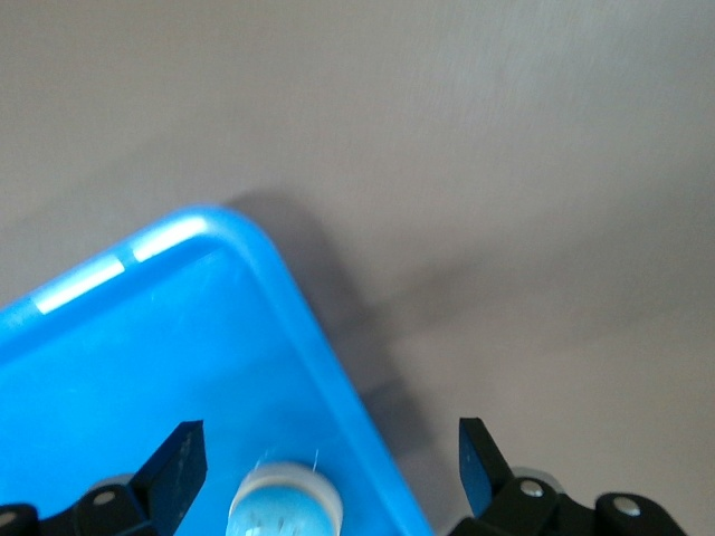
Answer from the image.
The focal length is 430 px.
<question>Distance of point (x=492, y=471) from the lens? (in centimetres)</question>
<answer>11.5 cm</answer>
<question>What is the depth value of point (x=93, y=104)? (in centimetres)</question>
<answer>21.1 cm</answer>
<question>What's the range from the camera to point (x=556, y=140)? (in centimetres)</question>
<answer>19.5 cm</answer>
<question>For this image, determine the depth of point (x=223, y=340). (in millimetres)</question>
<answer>228 mm</answer>
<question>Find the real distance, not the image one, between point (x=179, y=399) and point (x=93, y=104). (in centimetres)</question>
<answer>15.9 cm</answer>
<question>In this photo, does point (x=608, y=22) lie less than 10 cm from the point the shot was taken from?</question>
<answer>no</answer>
